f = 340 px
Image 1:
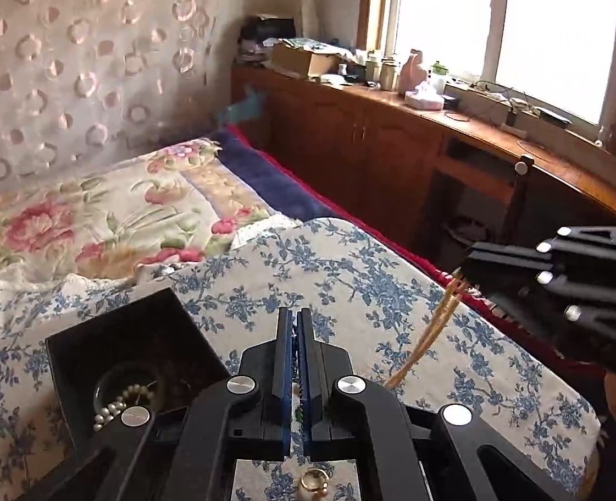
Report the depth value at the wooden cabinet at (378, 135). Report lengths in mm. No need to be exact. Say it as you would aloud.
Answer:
one thousand four hundred nine millimetres
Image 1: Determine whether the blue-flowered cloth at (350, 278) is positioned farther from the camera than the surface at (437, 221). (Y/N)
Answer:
N
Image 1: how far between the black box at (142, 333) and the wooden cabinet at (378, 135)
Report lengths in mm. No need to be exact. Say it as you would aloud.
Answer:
one thousand three hundred fifty-seven millimetres
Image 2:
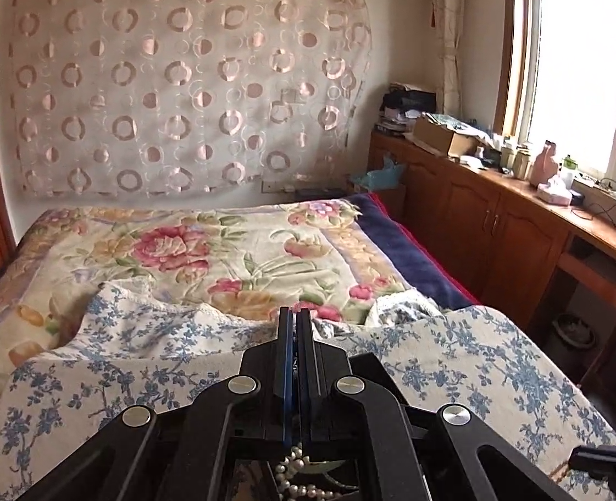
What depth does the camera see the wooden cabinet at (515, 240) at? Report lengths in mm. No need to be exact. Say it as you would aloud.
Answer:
one thousand two hundred ninety-two millimetres
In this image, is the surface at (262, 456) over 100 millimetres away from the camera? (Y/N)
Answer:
N
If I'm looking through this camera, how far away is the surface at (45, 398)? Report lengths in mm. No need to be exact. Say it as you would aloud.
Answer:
two hundred fifty-four millimetres
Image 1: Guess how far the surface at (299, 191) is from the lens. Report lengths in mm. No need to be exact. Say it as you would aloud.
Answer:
one thousand one hundred twenty-one millimetres
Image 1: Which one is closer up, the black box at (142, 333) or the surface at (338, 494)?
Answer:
the surface at (338, 494)
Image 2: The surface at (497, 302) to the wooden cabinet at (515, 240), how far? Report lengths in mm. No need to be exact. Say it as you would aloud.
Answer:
three hundred fifteen millimetres
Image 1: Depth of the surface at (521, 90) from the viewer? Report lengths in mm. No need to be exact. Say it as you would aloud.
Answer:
one thousand two hundred forty-two millimetres
